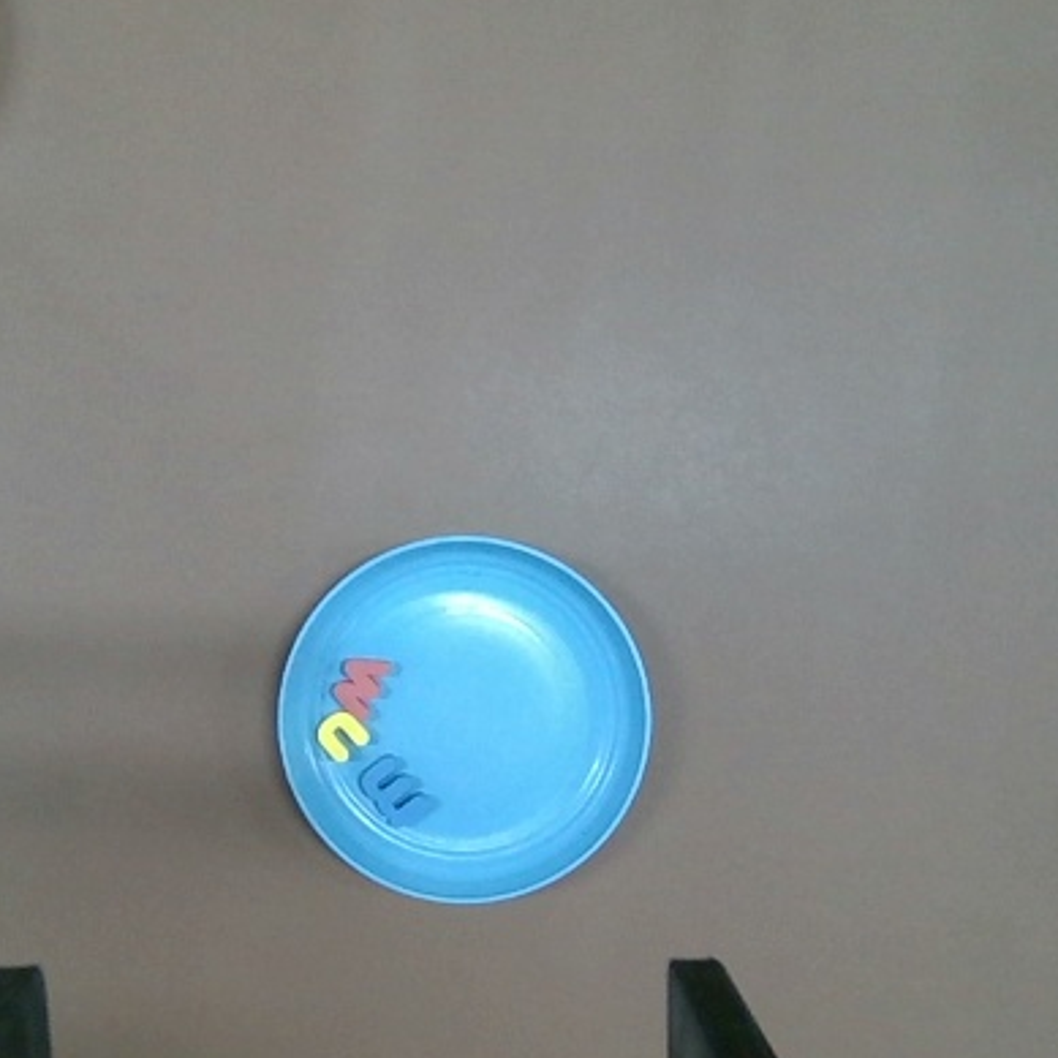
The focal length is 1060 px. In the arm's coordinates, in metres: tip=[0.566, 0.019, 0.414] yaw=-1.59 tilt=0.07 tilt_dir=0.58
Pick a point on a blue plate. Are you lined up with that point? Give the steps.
Blue plate: pixel (507, 673)
Spot straight below the gripper: (435, 661)
Error right in the picture: about 0.038 m
Error up in the picture: about -0.006 m
Picture right, in the arm's axes = (cos(yaw), sin(yaw)) = (cos(-1.59), sin(-1.59)) = (-0.019, -1.000)
Picture up, in the arm's axes = (-sin(yaw), cos(yaw)) = (1.000, -0.019)
Move = error right * picture right + error up * picture up = 0.038 * (-0.019, -1.000) + (-0.006) * (1.000, -0.019) = (-0.007, -0.038) m
New position = tip + move = (0.566, 0.019) + (-0.007, -0.038) = (0.559, -0.019) m
Distance to move = sqrt((-0.007)^2 + (-0.038)^2) = 0.039 m
Lined up (within 0.02 m)? 0.039 >= 0.02, so no
